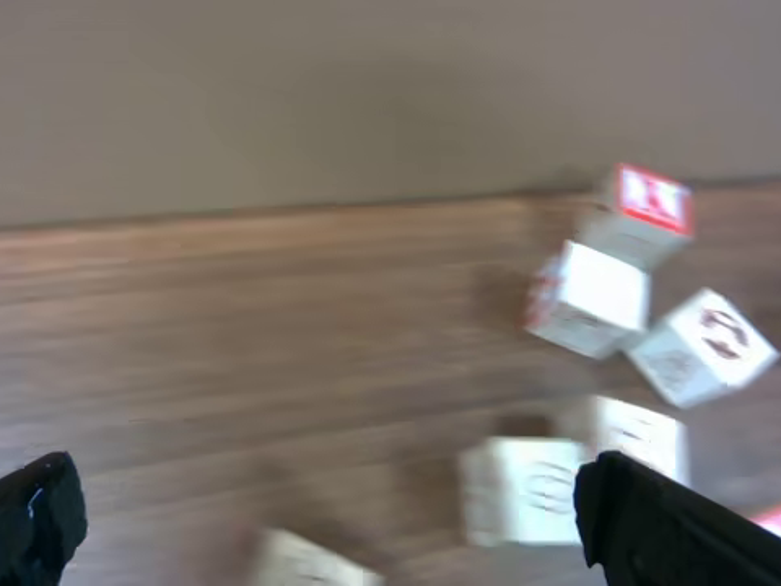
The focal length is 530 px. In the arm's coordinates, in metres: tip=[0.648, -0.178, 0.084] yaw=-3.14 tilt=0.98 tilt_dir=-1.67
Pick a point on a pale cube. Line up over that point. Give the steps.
Pale cube: at (703, 355)
Going straight down, the gripper lands at: (289, 533)
Offset right in the picture ≈ 0.155 m
Offset up in the picture ≈ 0.064 m
Picture right, in the arm's axes = (cos(yaw), sin(yaw)) = (cos(-3.14), sin(-3.14)) = (-1.000, -0.002)
Picture up, in the arm's axes = (-sin(yaw), cos(yaw)) = (0.002, -1.000)
Move = offset right × picture right + offset up × picture up = 0.155 × (-1.000, -0.002) + 0.064 × (0.002, -1.000) = (-0.155, -0.064) m
Goal = tip + move = (0.648, -0.178) + (-0.155, -0.064) = (0.493, -0.242) m
Length of the move = √((-0.155)² + (-0.064)²) = 0.168 m
Lined up before the move (within 0.02 m)? 0.168 ≥ 0.02, so no
